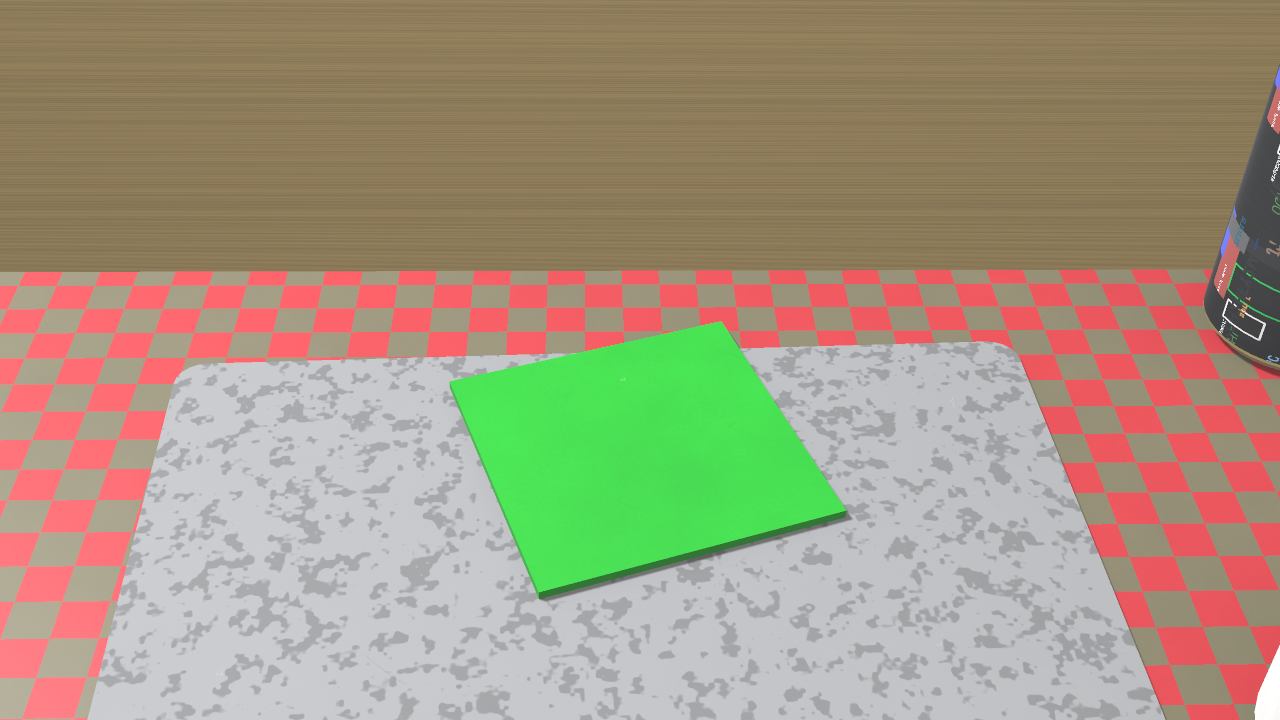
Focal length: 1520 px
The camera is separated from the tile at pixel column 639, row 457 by 433 mm.
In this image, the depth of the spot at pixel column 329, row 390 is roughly 457 mm.
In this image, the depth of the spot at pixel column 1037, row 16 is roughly 850 mm.
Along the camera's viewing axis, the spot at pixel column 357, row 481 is 427 mm out.
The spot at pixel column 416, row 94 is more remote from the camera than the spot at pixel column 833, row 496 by 447 mm.
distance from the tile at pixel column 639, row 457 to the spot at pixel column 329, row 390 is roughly 98 mm
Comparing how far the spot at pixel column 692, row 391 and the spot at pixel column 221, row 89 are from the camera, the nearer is the spot at pixel column 692, row 391.
